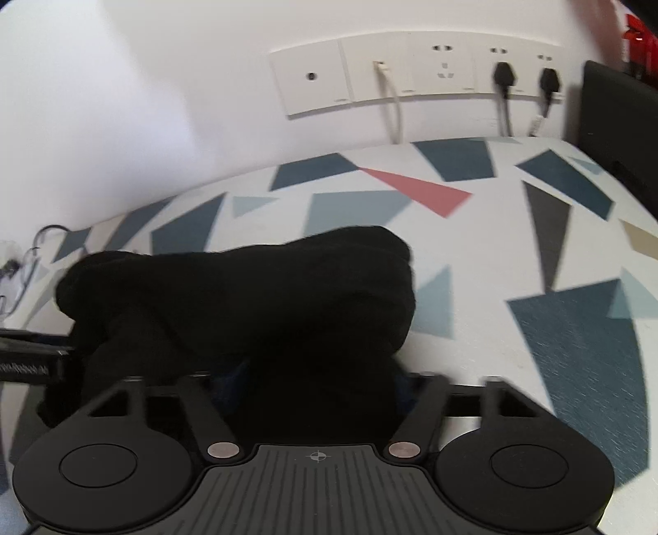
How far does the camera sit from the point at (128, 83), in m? Roughly 0.293 meters
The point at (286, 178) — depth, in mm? Roughly 350 millimeters
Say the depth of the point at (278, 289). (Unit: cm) Roughly 13.2 centimeters
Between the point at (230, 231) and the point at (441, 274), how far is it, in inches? Roughly 8.0 inches
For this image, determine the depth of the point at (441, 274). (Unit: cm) Roughly 19.8 centimeters
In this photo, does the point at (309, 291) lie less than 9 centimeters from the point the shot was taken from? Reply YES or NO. NO
